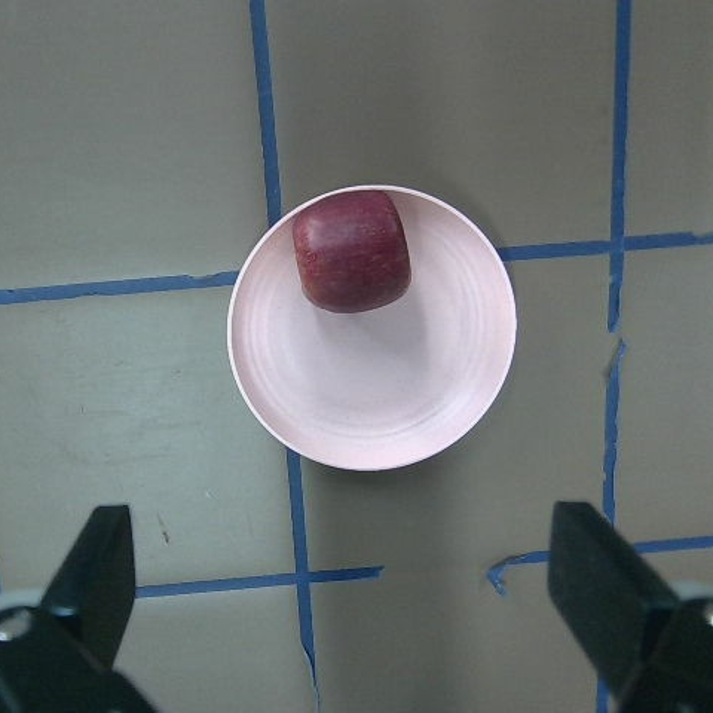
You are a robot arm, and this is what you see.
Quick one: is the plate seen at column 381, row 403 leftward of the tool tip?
No

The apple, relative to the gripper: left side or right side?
Right

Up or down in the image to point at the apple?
Up

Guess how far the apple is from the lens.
~40.3cm

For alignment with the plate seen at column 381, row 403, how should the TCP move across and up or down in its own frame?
4.6cm to the right, 6.7cm down

